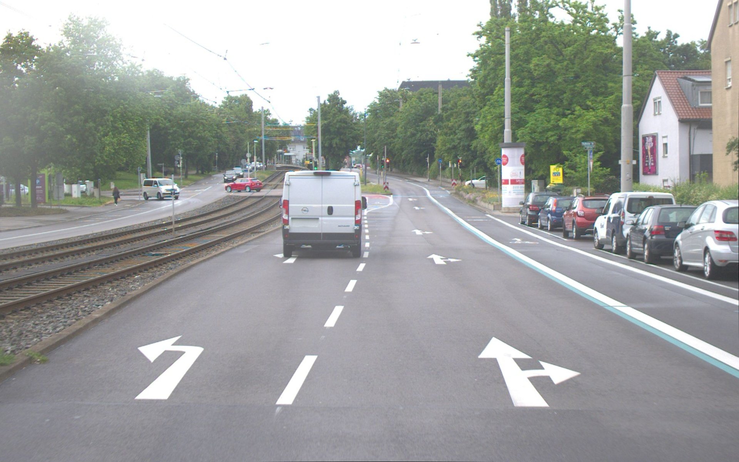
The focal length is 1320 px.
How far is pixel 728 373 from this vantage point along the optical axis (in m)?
12.0

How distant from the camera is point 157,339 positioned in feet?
47.1

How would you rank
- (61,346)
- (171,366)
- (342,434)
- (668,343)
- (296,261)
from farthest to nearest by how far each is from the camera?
(296,261)
(668,343)
(61,346)
(171,366)
(342,434)

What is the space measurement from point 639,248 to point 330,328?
20.2m

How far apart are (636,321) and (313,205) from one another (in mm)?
16534

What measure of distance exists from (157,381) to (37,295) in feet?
38.3

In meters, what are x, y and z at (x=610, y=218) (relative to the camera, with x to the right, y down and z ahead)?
(7.37, -0.22, 40.01)

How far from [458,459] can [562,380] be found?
3.64m

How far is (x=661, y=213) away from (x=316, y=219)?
27.4ft

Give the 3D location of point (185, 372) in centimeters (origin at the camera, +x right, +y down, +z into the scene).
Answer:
(-161, 129, 1170)

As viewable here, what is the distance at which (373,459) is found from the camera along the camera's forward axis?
7.97 metres

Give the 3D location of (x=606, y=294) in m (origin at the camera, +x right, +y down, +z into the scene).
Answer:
(3.95, 1.11, 21.70)

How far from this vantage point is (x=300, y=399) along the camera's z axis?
403 inches

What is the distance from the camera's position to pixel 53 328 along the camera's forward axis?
14.9 meters

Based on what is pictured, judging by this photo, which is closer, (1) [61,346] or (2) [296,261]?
(1) [61,346]

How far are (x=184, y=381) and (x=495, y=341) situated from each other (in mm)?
4438

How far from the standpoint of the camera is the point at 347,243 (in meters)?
32.9

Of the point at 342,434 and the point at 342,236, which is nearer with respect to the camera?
the point at 342,434

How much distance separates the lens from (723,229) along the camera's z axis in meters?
26.1

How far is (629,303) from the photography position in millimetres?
20006

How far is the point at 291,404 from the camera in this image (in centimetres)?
1000

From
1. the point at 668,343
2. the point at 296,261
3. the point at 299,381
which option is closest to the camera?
the point at 299,381

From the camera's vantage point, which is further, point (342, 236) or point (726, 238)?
point (342, 236)
